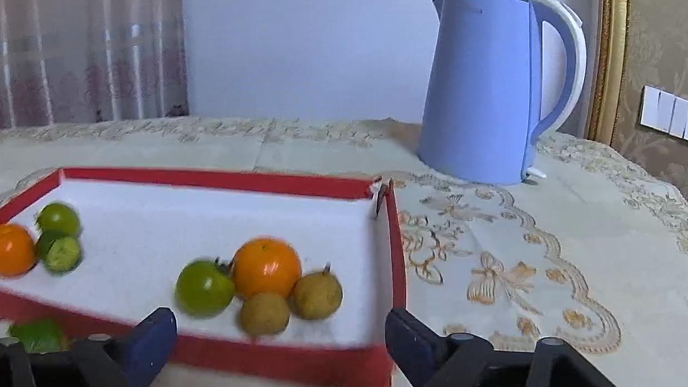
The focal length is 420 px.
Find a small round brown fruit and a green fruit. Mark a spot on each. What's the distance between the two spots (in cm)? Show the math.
Small round brown fruit: at (264, 315), depth ≈ 21.0 cm
Green fruit: at (206, 290), depth ≈ 22.4 cm
Difference across the image ≈ 3.4 cm
Depth difference = 22.4 − 21.0 = 1.4 cm
Straight-line distance = √(difference across the image² + depth difference²) = √(3.4² + 1.4²) = 3.7 cm
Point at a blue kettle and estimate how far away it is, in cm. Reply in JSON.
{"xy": [484, 124], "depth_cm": 41.4}
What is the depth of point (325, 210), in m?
0.34
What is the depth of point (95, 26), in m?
1.00
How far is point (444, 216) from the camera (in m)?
0.35
